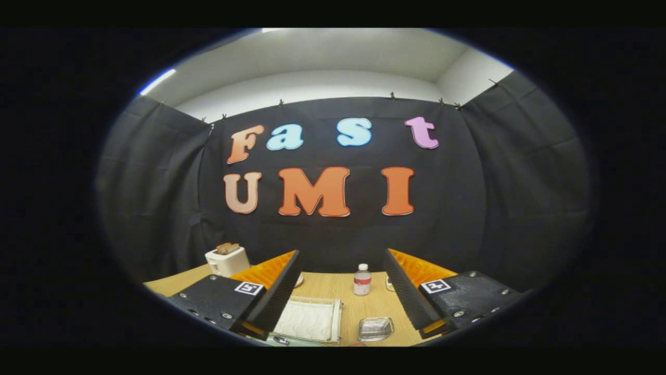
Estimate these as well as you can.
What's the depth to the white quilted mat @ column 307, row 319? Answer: 36.2 centimetres
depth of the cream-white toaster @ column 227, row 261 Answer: 52.1 centimetres
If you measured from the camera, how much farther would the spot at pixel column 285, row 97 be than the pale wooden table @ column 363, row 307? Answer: 86.9 centimetres
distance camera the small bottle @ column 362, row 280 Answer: 46.0 centimetres
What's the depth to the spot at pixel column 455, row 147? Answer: 61.5 centimetres
